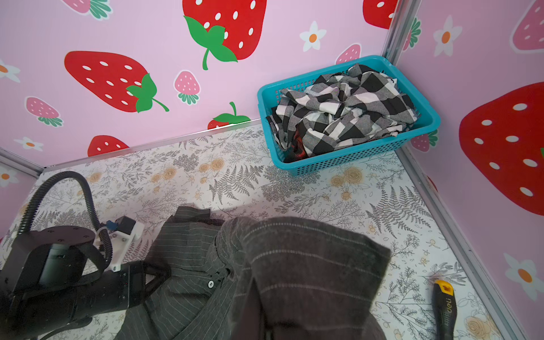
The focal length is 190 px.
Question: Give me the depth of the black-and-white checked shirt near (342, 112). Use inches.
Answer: approximately 16.8 in

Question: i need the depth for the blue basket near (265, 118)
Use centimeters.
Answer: approximately 46.4 cm

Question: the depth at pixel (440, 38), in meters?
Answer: approximately 0.383 m

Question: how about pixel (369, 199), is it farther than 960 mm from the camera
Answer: no

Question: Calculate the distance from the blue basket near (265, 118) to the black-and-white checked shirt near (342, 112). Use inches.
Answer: approximately 6.9 in

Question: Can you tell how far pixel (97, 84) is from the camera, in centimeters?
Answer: approximately 50.0 cm

